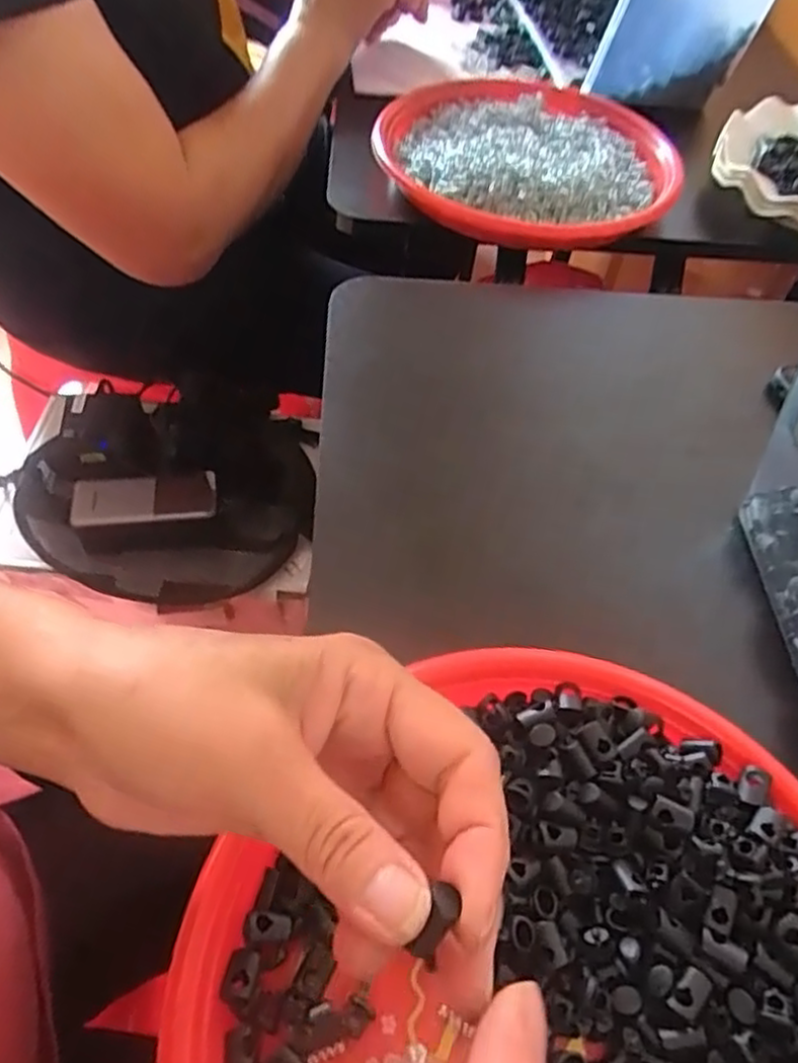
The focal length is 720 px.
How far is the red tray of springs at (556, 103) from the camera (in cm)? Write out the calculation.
Edge pixels: (371, 130), (676, 201)
True size ≈ 25.4 cm
Apparent size = sqrt((676 - 371)^2 + (201 - 130)^2) = 313 px
Depth = focal length * true size / apparent size = 720 * 25.4 / 313 = 58.4 cm
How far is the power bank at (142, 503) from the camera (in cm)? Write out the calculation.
Edge pixels: (71, 505), (216, 494)
True size ≈ 13.6 cm
Apparent size = sqrt((216 - 71)^2 + (505 - 494)^2) = 145 px
Depth = focal length * true size / apparent size = 720 * 13.6 / 145 = 67.5 cm
